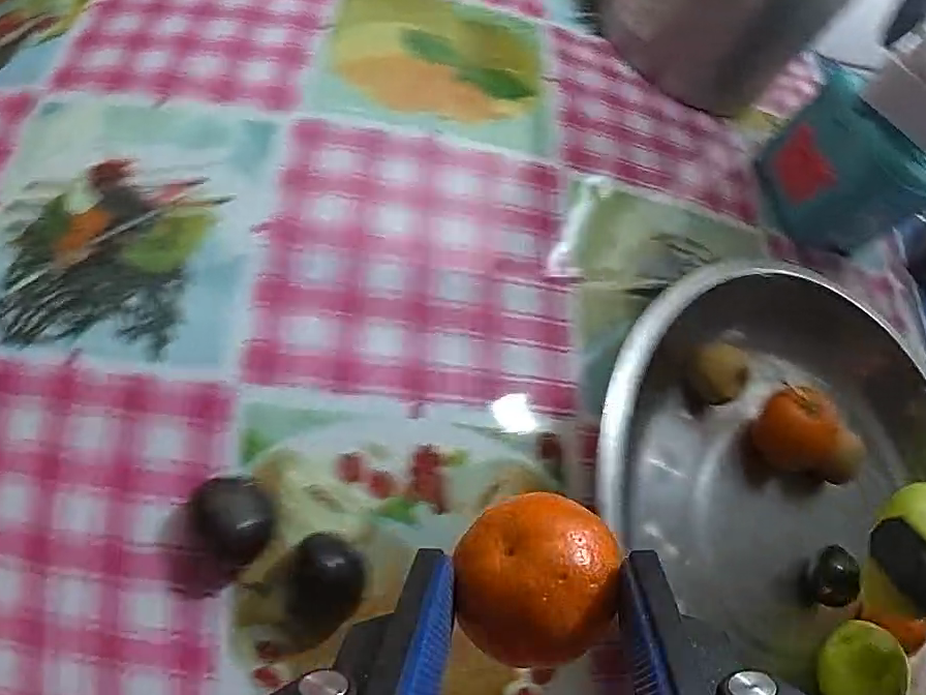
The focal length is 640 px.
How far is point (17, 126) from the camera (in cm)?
18.0
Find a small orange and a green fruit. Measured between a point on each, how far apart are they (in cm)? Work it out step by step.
Small orange: at (537, 565), depth ≈ 11.1 cm
Green fruit: at (859, 663), depth ≈ 21.1 cm
Offset in the image plane ≈ 14.8 cm
Depth offset = 21.1 - 11.1 = 10.0 cm
Straight-line distance = √(offset in the image plane² + depth offset²) = √(14.8² + 10.0²) = 17.9 cm
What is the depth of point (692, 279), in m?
0.24
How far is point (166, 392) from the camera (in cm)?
17.9
